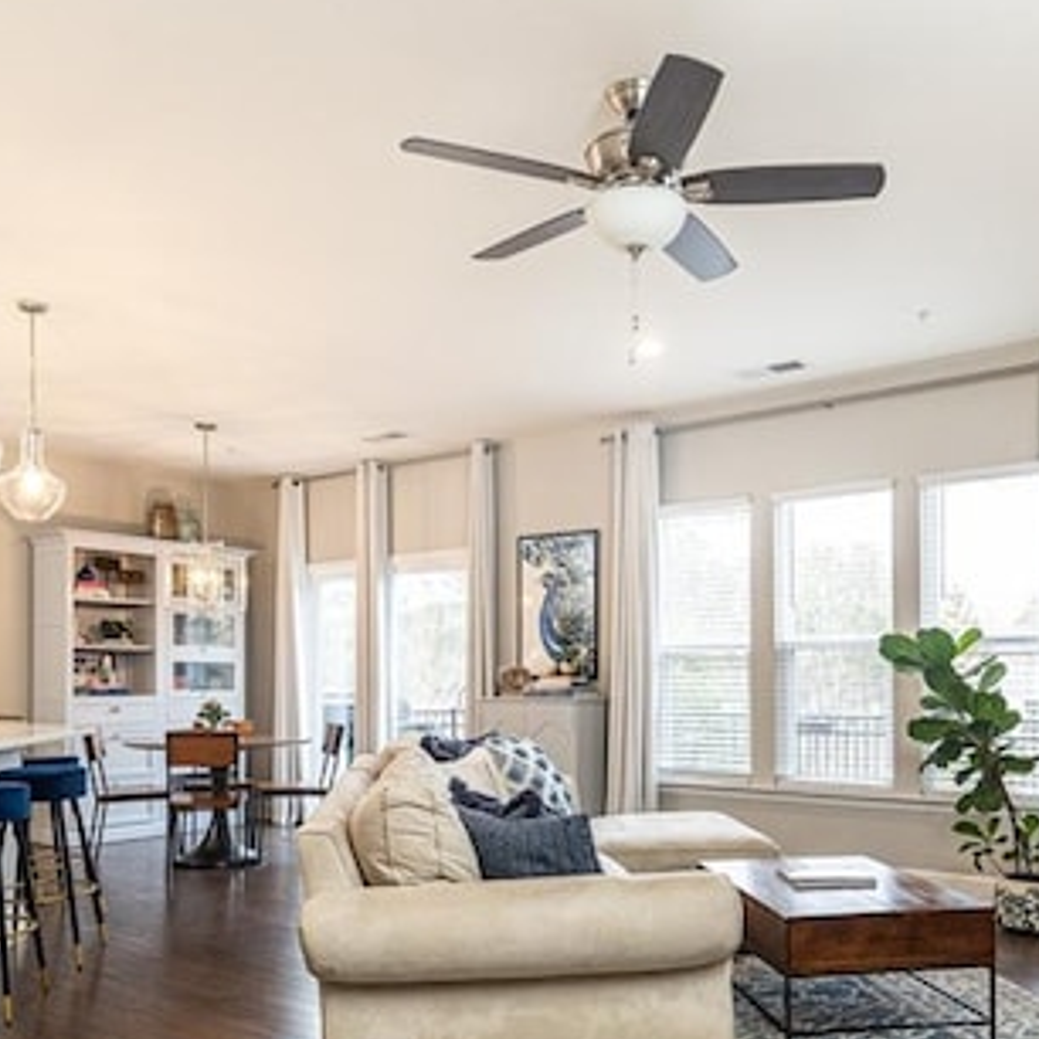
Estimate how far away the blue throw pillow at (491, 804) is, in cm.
319.7
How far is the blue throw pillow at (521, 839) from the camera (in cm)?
292.4
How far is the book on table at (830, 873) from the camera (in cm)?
382.6
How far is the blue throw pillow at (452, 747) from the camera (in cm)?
410.2
